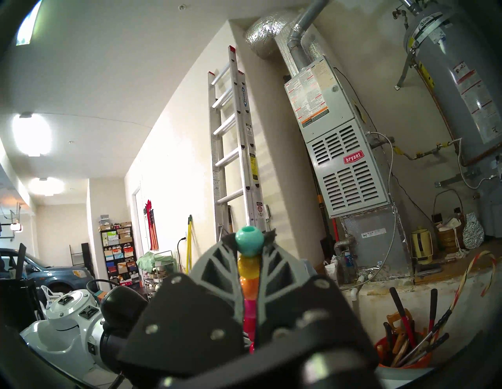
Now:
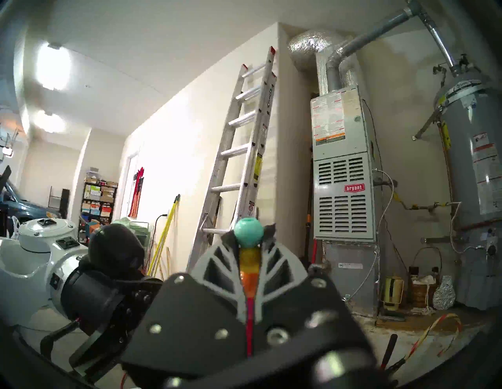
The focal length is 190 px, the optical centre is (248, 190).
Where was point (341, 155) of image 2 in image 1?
[330, 129]
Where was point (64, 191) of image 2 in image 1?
[83, 245]
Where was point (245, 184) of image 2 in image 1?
[248, 188]
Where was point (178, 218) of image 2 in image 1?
[197, 237]
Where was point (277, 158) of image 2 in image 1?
[270, 152]
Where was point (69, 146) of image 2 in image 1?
[73, 202]
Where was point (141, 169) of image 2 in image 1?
[148, 201]
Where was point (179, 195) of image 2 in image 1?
[190, 216]
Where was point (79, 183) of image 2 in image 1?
[95, 233]
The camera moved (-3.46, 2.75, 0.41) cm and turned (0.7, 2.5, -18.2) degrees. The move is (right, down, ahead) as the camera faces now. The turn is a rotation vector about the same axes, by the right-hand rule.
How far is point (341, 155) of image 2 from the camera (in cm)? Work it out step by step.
Same point in image 1: (330, 129)
Lens distortion: small
Corrected for the turn = (330, 129) rotated by (-0.7, -2.5, 18.2) degrees = (334, 159)
Shift in x = 334 - 341 = -7 px, too small to triangulate
Depth: about 116.2 cm
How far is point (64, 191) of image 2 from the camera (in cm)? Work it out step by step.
Same point in image 1: (83, 245)
Lens distortion: too large to triangulate
Depth: about 441.0 cm
